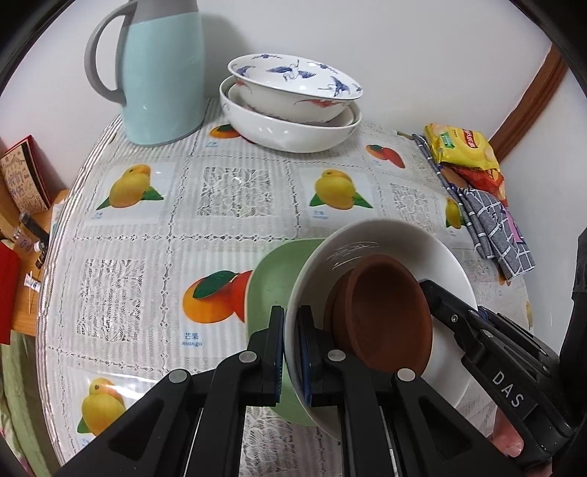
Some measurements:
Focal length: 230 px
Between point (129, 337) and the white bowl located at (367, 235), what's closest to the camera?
white bowl located at (367, 235)
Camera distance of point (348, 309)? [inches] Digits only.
3.7
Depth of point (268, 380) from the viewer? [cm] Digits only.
7.0
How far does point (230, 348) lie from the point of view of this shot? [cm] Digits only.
16.5
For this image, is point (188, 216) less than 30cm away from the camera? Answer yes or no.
Yes
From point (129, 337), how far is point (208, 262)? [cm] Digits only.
10.0
